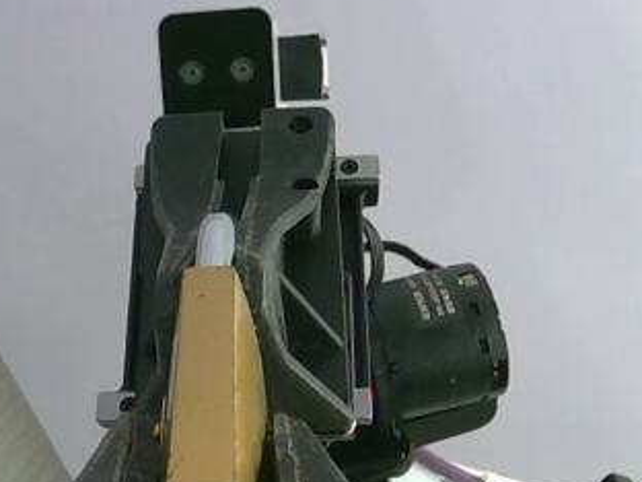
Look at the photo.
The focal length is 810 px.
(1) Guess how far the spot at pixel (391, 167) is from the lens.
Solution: Around 77.1 centimetres.
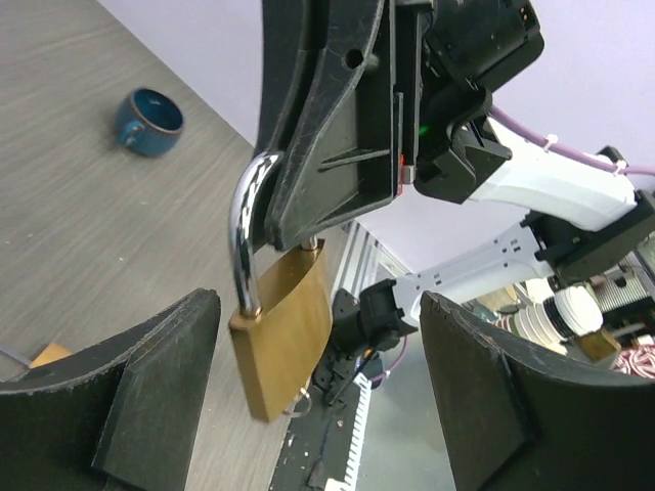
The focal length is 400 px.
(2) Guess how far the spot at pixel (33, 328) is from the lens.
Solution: Around 37.8 centimetres.
